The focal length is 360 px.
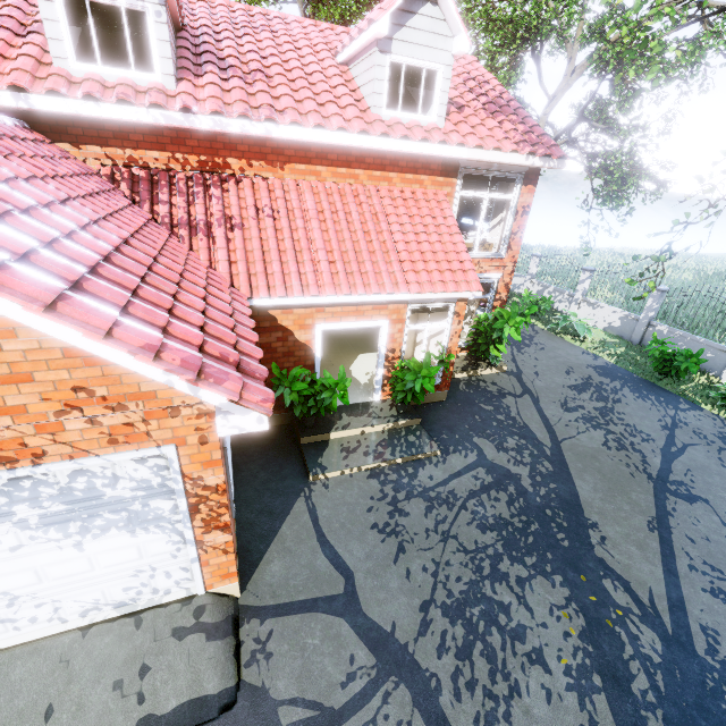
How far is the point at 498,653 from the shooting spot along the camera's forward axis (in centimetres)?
484

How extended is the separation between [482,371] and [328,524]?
765 cm

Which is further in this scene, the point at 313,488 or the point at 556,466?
the point at 556,466

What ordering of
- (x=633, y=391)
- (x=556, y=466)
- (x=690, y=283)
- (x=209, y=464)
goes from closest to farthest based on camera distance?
(x=209, y=464) < (x=556, y=466) < (x=633, y=391) < (x=690, y=283)

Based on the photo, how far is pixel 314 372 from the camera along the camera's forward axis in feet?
27.9

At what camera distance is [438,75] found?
27.9 ft

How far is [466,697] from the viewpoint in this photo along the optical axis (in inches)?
174

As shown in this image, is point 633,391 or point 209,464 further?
point 633,391

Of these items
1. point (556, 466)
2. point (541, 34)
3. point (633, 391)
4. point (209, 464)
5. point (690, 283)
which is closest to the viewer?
point (209, 464)

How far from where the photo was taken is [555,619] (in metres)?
5.28

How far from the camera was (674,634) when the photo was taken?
5219 millimetres

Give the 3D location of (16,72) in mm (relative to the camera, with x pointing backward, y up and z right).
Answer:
(-6016, 4822, -5743)

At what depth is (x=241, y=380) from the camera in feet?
12.0

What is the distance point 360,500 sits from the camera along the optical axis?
6.98 m

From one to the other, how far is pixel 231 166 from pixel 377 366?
5.58 metres

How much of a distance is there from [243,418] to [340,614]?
138 inches

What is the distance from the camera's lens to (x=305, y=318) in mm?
7840

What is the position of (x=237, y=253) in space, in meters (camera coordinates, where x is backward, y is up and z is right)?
(-7.20, 2.17, -2.49)

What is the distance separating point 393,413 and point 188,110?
7759 mm

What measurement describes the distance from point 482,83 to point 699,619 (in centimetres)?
1409

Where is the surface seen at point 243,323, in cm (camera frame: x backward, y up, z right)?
(-551, 59, -182)

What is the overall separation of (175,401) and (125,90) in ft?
21.1
